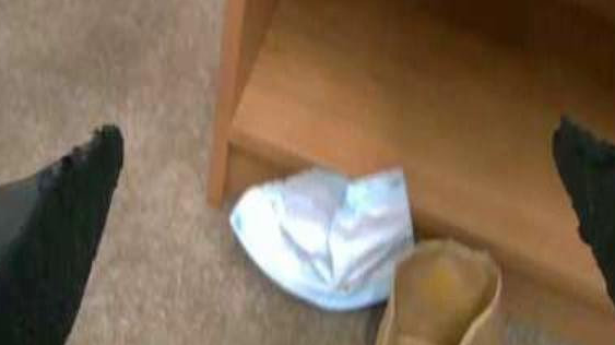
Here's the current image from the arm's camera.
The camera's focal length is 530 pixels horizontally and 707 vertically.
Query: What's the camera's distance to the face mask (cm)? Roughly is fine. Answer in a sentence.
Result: The face mask lies at roughly 39 cm from the camera.
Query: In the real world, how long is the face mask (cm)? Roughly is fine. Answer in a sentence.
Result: In real life, the face mask is about 13 cm long.
